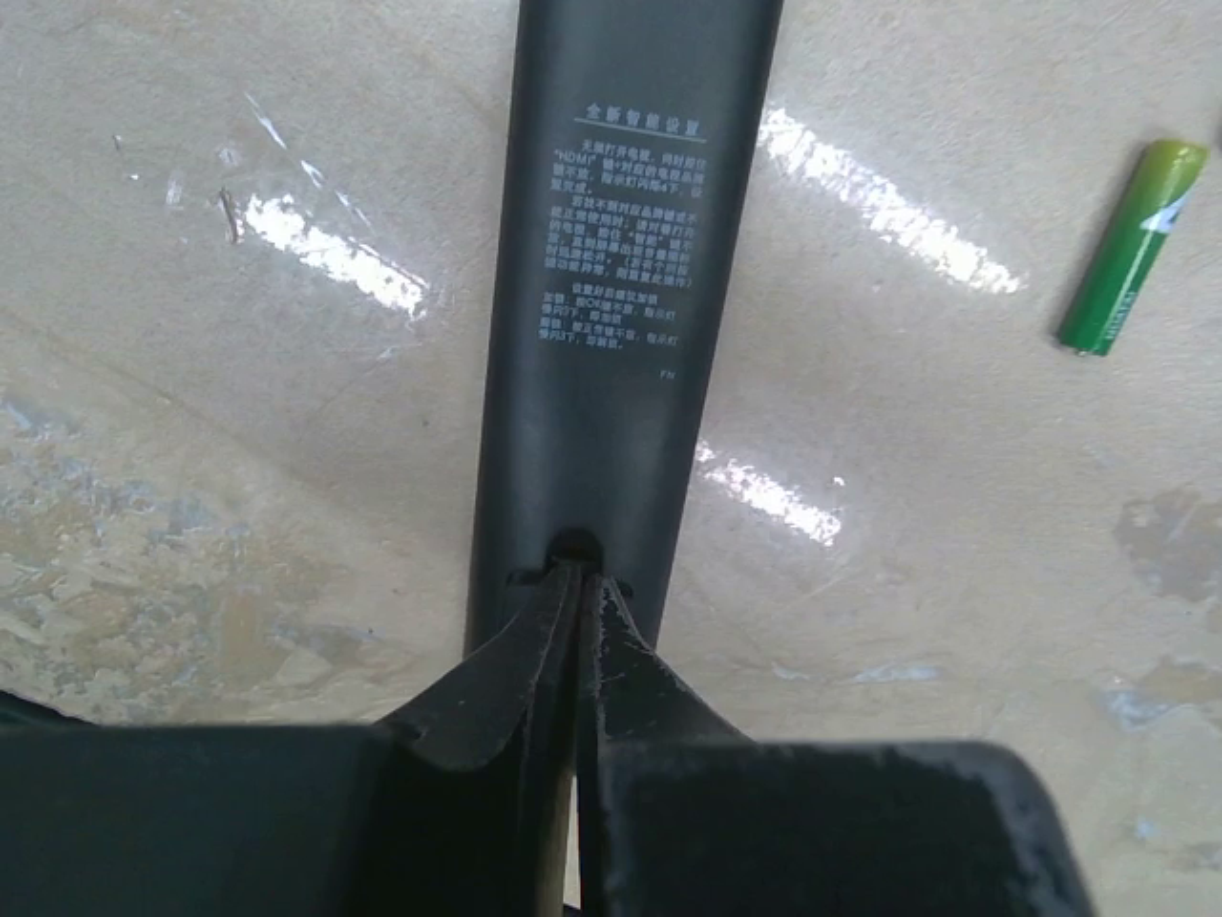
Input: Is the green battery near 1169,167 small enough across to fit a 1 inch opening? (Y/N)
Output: Y
